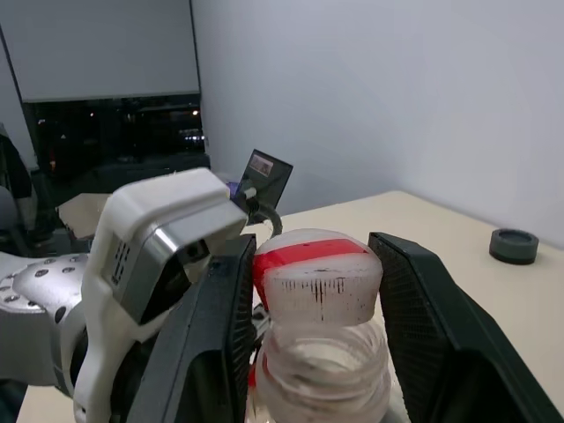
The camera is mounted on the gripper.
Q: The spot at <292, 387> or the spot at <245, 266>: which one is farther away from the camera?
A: spot at <292, 387>
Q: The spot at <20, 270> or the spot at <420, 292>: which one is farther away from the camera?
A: spot at <20, 270>
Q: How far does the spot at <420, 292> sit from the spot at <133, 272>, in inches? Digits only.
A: 3.2
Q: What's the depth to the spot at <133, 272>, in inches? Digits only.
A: 4.1
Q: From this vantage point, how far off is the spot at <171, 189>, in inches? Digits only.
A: 4.4
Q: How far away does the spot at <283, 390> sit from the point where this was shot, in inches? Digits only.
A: 4.0
